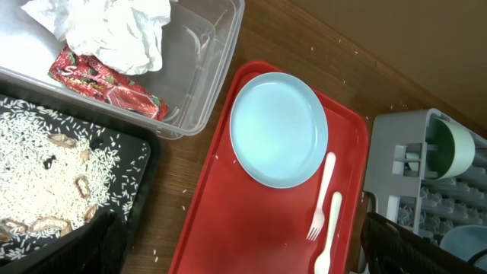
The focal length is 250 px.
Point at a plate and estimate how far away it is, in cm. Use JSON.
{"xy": [278, 117], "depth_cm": 41.0}
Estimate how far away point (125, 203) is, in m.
0.31
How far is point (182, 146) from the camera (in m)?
0.35
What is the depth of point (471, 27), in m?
0.41
